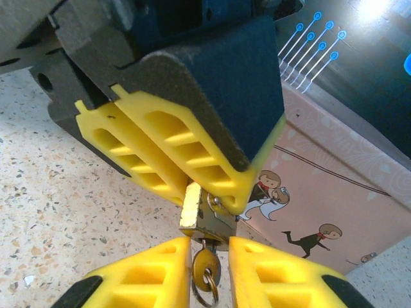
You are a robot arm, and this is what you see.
Please compute the straight-line distance between the point at x=80, y=152 and the padlock near x=200, y=215. Report lengths in cm. Digits only.
13
If I'm looking through this camera, how far away is the table near x=57, y=192 (cm)? Digits only.
15
How far do you reckon the table near x=57, y=192 is from the key near x=205, y=264 (cm)? Digits only.
11
Determine whether the padlock near x=200, y=215 or the point at x=57, y=206 is closer to the camera.
padlock near x=200, y=215
Determine whether the key near x=205, y=264 is located at a distance greater than 4 cm from the camera.
Yes
What is the distance between the camera and the point at x=251, y=123 (cm)? Digits only.
7
